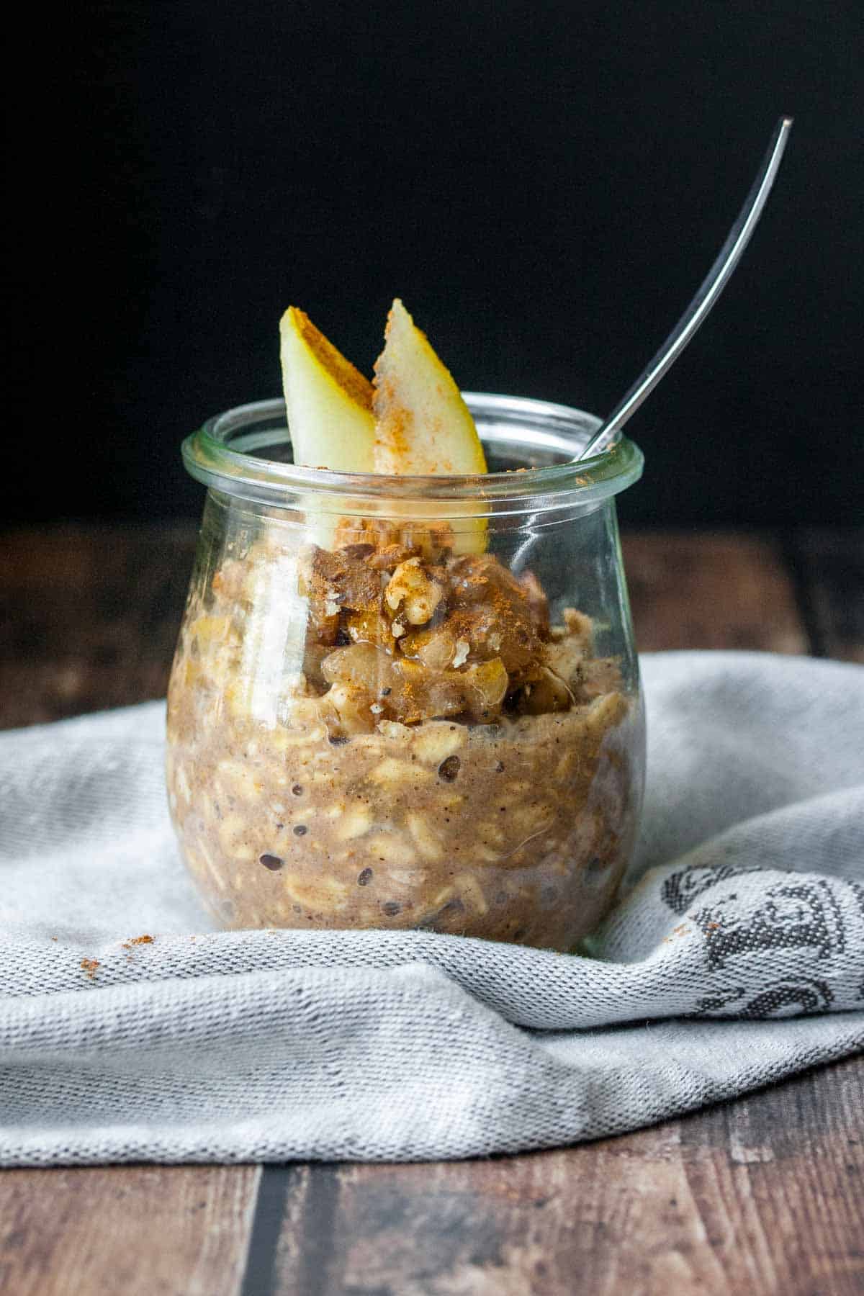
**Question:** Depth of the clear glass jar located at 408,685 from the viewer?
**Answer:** The depth is 34.6cm.

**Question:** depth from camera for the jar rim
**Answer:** Looks like 34.5cm.

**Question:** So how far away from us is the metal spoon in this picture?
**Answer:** Close to 36.5cm.

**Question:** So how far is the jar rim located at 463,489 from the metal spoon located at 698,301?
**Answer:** Roughly 5.2cm.

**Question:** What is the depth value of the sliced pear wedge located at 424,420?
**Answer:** Close to 35.9cm.

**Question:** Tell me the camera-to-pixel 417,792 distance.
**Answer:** 34.8cm, roughly.

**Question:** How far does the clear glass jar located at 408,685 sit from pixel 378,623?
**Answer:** 1.0cm or so.

